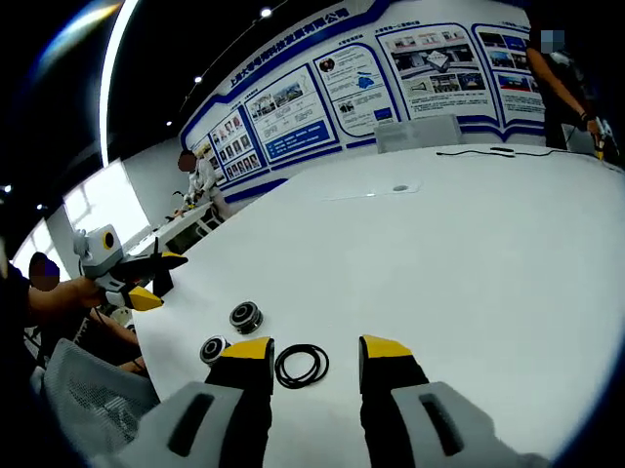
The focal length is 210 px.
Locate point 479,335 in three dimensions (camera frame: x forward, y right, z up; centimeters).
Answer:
(12.4, 14.1, -8.3)

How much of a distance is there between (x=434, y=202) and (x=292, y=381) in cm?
37.7

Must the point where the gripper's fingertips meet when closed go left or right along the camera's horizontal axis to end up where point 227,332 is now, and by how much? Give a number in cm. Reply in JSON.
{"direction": "left", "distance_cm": 12.4}

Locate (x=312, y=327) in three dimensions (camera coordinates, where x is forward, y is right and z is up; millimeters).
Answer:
(210, -4, -93)

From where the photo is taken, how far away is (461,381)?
0.328 ft

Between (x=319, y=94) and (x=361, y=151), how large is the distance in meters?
0.826

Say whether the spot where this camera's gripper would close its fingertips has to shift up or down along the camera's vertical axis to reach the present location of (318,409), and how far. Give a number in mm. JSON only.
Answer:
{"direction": "down", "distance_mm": 74}

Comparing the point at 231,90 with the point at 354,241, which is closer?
the point at 354,241

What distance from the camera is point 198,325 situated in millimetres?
268

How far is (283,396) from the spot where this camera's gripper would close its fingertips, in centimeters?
8.6

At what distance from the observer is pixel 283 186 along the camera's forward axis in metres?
1.005

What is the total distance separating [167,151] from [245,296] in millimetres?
4695

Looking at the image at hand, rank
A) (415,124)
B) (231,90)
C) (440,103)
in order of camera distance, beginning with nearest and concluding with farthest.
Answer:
(415,124)
(440,103)
(231,90)

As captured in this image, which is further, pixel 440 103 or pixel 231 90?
pixel 231 90

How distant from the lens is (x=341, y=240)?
13.87 inches

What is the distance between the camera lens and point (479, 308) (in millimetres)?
145

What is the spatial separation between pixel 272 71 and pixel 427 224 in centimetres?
268.5

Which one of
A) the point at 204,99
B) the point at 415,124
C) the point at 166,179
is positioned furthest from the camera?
the point at 166,179

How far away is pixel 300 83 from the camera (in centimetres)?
185.6

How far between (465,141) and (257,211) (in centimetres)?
201.8

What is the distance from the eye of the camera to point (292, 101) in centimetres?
205.5

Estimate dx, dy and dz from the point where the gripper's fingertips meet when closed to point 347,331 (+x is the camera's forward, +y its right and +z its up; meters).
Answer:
(0.065, 0.026, -0.029)

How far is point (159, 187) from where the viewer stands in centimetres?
319.2

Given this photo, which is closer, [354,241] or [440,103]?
[354,241]

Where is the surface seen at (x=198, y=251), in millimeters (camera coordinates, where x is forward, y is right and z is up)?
(603, -389, -32)

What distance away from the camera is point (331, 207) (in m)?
0.510

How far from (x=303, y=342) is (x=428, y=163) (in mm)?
669
